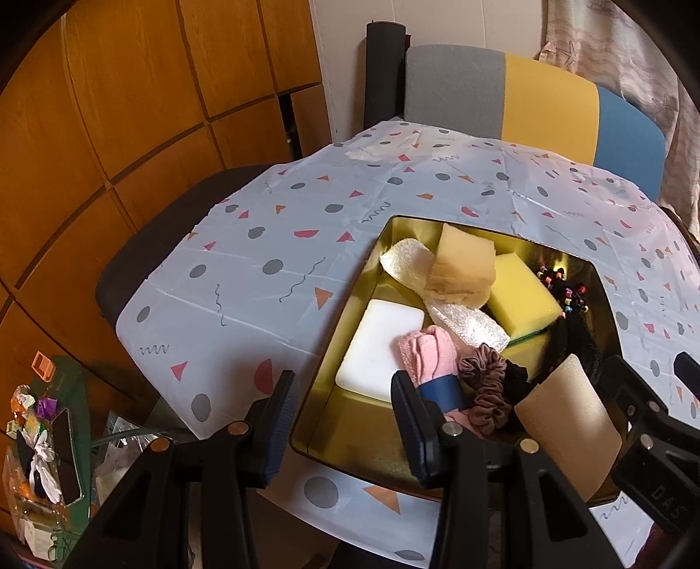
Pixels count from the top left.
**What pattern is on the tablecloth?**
Scattered dots, triangles, half-circles and squiggles

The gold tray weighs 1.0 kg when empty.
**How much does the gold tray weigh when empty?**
The gold tray weighs 1.0 kg when empty.

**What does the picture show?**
A robot gripper is over a table where a shiny gold tray holds sponges, a white block, a rolled pink cloth, scrunchies and other small items.

**Straight-line distance, the white block at (381, 346) to the gold tin box at (350, 306)?**
Approx. 4.5 cm

**Calculate the distance from the brown scrunchie at (486, 384) to the spot at (236, 109).**
Approx. 106.1 cm

**The brown scrunchie at (486, 384) is how far from the camera?**
Approx. 17.2 cm

**Which sits in front relative to the camera, the tan sponge at (463, 266) or the gold tin box at (350, 306)?**
The tan sponge

